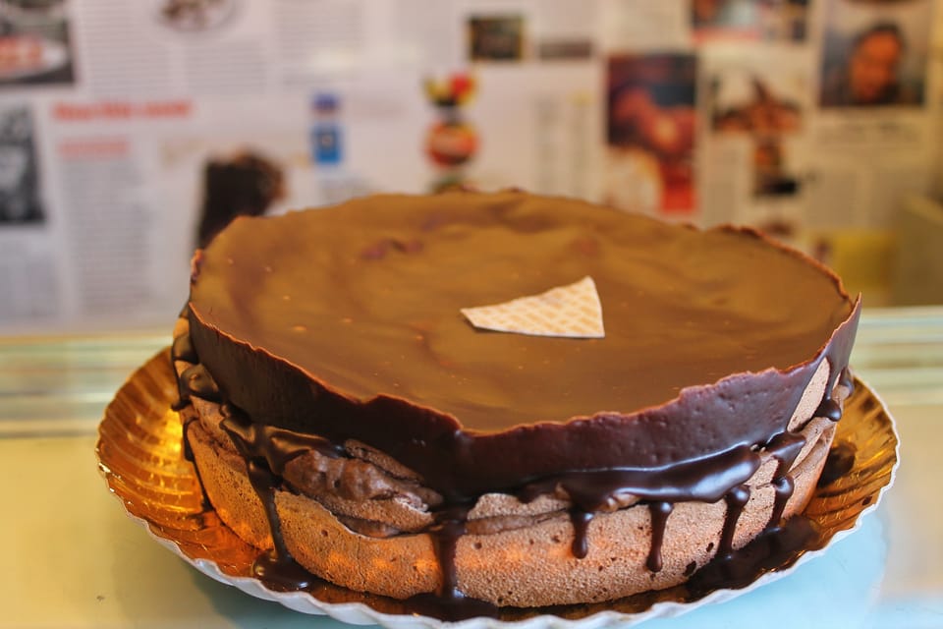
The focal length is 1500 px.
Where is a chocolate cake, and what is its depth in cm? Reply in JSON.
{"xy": [501, 413], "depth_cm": 51.6}
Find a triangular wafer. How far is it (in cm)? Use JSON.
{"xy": [546, 313], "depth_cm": 60.6}
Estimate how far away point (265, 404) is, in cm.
52.7
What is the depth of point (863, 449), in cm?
59.1
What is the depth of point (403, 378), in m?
0.543
